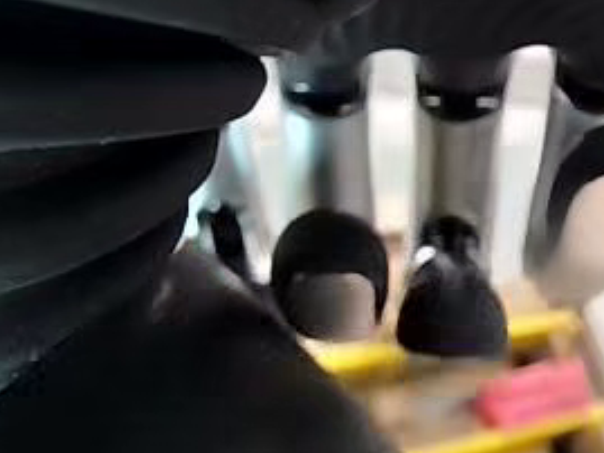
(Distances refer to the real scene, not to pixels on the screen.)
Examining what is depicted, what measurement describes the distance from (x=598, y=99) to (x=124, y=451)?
86 millimetres

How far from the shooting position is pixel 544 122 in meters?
0.117

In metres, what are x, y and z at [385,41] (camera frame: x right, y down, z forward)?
(0.011, -0.024, 0.093)

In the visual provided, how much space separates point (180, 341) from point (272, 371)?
13 millimetres

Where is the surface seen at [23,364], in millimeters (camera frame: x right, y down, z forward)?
(-35, 17, 87)

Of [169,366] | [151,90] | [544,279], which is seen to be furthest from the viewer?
[544,279]

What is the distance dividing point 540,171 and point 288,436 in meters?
0.066

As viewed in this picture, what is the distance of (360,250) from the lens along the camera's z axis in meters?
0.115

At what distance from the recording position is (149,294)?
0.315 ft

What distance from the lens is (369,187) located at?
12.7 cm

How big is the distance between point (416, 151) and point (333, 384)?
46 mm

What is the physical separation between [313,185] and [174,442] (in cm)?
5.9

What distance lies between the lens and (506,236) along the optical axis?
13.3 cm

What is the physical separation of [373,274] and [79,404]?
2.14 inches

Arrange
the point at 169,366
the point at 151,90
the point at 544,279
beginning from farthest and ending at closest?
the point at 544,279
the point at 169,366
the point at 151,90

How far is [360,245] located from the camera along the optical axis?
116 mm

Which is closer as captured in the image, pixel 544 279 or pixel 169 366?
pixel 169 366

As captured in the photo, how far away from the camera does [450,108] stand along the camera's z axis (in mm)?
113

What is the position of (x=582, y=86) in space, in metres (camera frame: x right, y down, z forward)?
(0.042, -0.021, 0.103)

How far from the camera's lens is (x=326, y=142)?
0.121 m

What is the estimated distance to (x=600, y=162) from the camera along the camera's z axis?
0.109m
